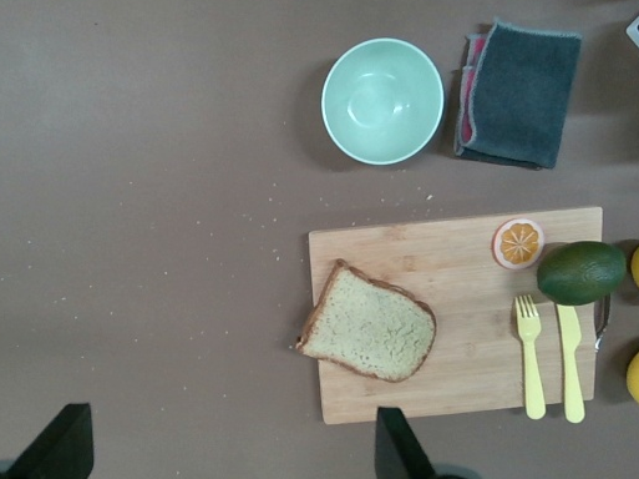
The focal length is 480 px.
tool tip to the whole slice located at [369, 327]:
40.0cm
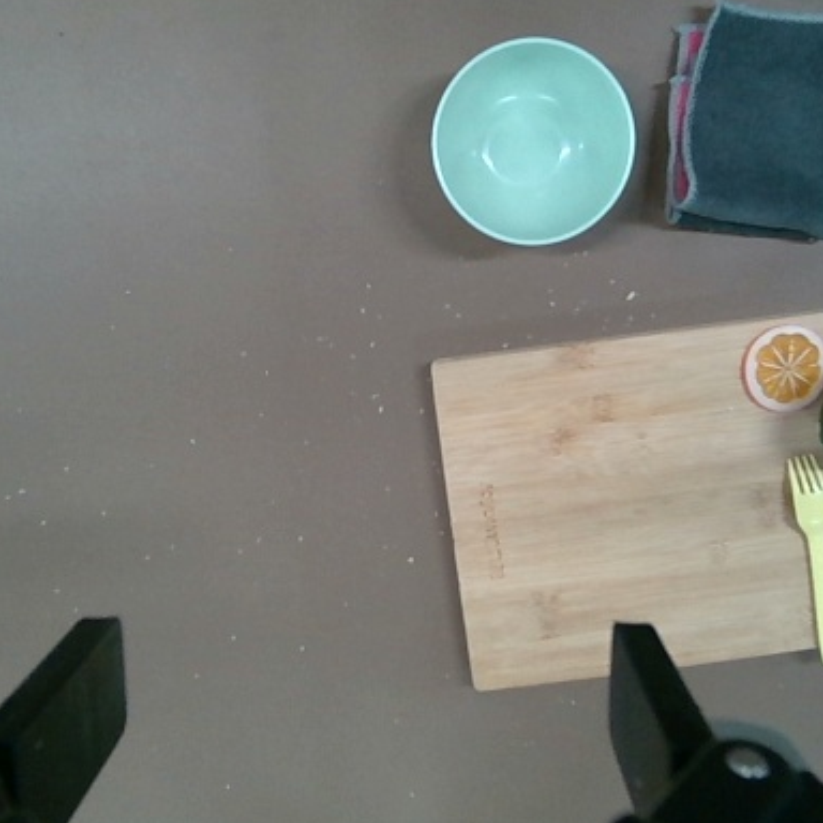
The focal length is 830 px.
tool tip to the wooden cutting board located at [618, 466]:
41.9cm
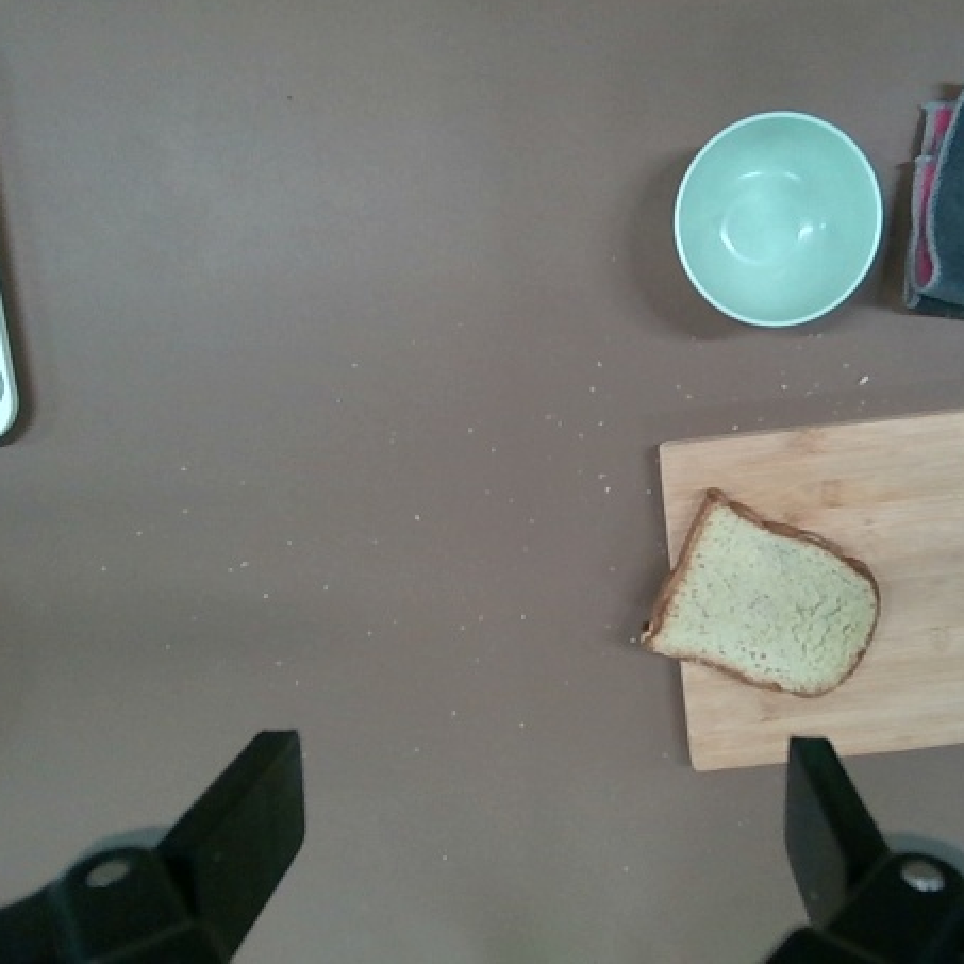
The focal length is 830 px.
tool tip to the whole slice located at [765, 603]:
39.8cm
